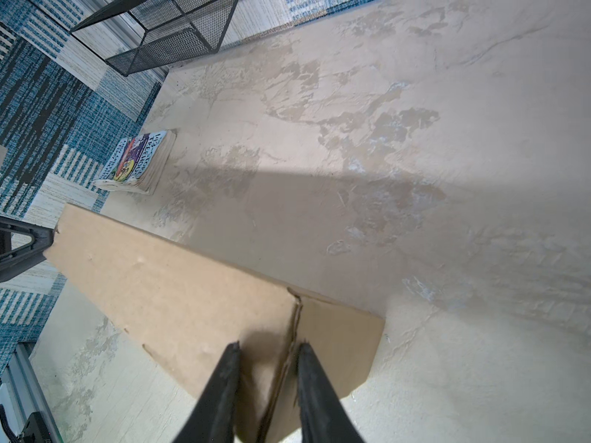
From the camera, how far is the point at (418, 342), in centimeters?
I'd estimate 21.0 centimeters.
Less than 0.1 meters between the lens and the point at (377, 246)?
Nope.
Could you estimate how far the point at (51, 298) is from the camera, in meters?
Roughly 0.548 meters from the viewpoint.
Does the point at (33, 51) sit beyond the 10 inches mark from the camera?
Yep.
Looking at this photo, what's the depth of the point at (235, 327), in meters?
It's about 0.100 meters away.
